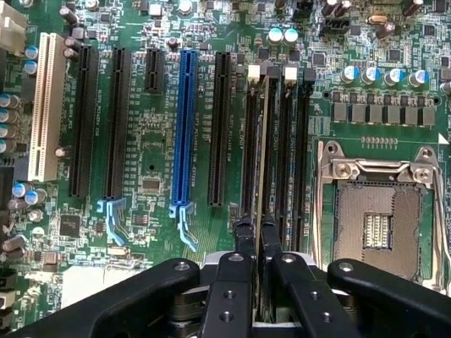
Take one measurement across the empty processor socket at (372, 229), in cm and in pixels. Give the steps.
True span: about 4.7 cm
Opposite edges: (335, 228), (416, 231)
Span in pixels = sqrt((416 - 335)^2 + (231 - 228)^2) = 81 px
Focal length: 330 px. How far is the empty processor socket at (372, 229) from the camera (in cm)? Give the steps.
Distance = focal length * true span / span in pixels = 330 * 4.7 / 81 = 19.1 cm
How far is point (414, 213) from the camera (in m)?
0.19
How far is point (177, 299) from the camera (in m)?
0.10
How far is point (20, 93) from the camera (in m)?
0.20
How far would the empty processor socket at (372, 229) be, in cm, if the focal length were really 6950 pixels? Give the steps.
Distance = focal length * true span / span in pixels = 6950 * 4.7 / 81 = 403.3 cm
